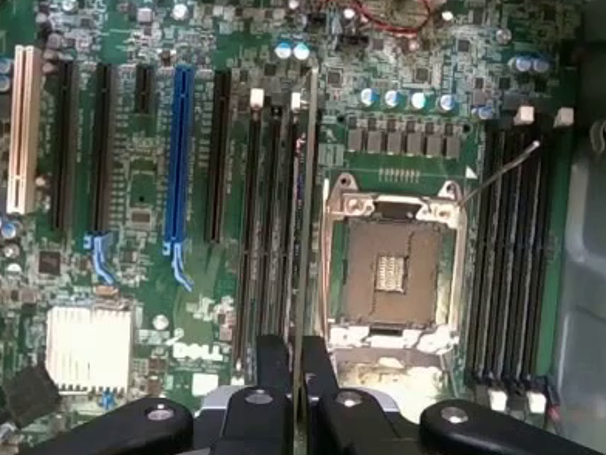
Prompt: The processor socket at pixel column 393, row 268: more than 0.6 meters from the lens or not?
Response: No

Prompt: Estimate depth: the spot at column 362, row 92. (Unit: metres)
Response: 0.314

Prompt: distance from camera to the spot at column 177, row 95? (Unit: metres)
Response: 0.305

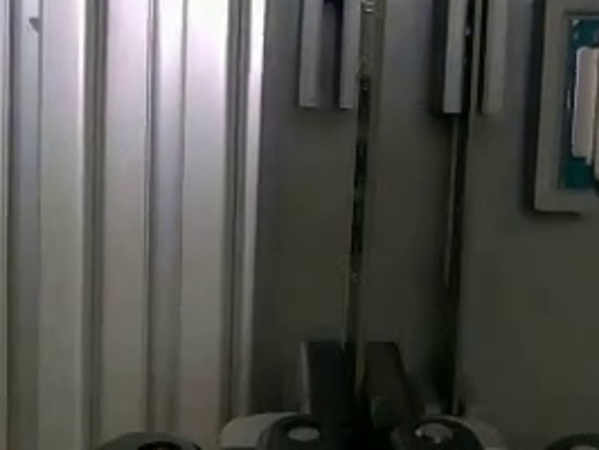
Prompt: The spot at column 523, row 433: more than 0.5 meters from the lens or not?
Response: No

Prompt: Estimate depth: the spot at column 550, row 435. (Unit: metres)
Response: 0.255

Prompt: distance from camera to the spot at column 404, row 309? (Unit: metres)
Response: 0.246

